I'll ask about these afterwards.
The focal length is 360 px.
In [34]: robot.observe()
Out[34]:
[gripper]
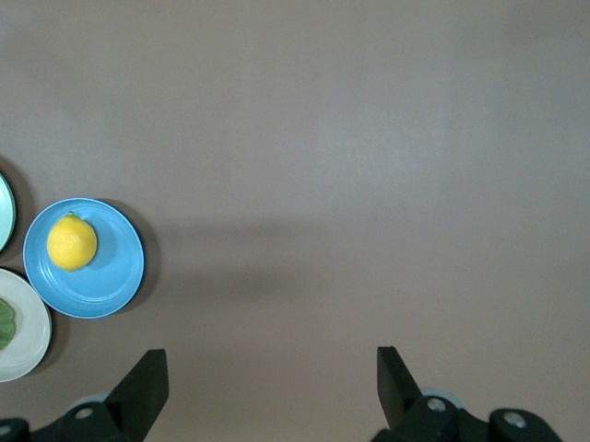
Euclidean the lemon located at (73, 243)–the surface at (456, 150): 603 mm
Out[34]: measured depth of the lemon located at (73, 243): 533 mm
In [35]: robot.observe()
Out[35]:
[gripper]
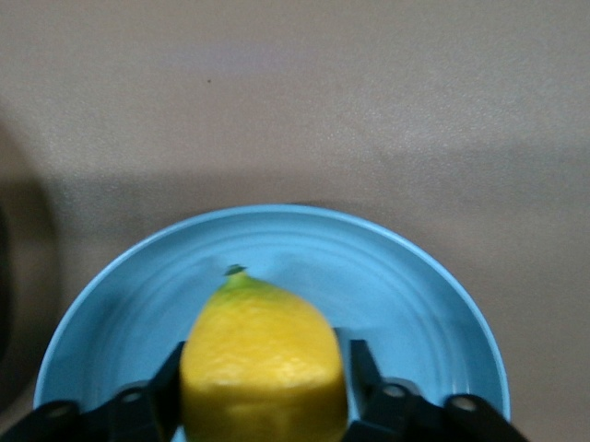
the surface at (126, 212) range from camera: 159 mm
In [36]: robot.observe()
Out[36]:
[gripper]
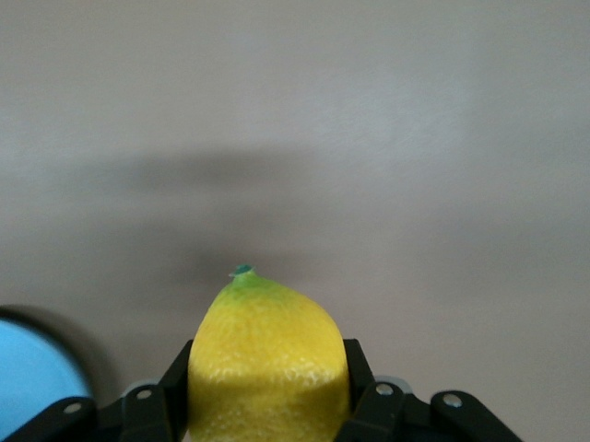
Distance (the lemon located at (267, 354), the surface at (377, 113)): 248 mm
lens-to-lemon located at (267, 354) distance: 114 mm
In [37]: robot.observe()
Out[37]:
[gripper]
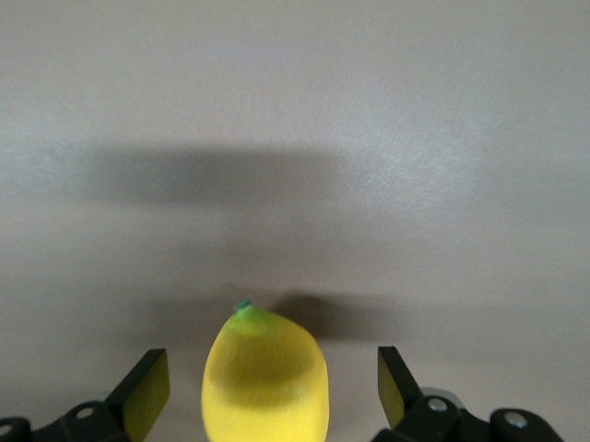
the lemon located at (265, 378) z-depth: 151 mm
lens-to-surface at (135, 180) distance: 197 mm
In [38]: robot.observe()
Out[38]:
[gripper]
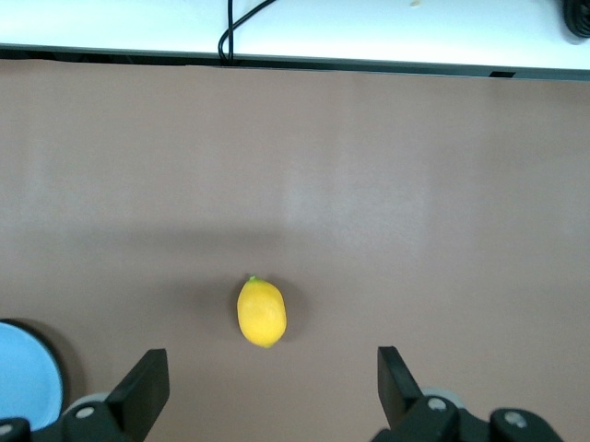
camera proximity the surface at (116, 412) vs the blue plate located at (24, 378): the surface at (116, 412)
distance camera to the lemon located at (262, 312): 436 mm
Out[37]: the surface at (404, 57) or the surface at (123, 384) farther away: the surface at (404, 57)
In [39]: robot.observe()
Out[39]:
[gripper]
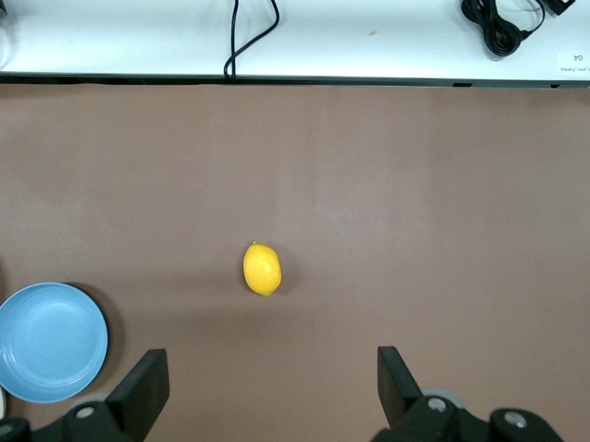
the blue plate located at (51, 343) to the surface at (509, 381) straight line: 796 mm
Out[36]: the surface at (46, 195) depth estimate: 321 mm
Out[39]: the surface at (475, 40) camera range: 656 mm
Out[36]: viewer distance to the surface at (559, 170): 315 mm
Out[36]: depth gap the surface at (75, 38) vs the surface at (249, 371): 184 mm
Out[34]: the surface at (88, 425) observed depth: 97 mm
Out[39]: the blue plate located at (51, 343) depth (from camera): 606 mm
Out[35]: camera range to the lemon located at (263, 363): 112 mm
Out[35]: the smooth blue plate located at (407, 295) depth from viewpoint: 155 mm
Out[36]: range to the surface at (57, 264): 334 mm
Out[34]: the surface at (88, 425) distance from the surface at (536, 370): 692 mm
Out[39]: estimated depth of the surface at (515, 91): 648 mm
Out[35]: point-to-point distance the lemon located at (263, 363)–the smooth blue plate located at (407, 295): 74 mm
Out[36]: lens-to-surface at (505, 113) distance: 306 mm
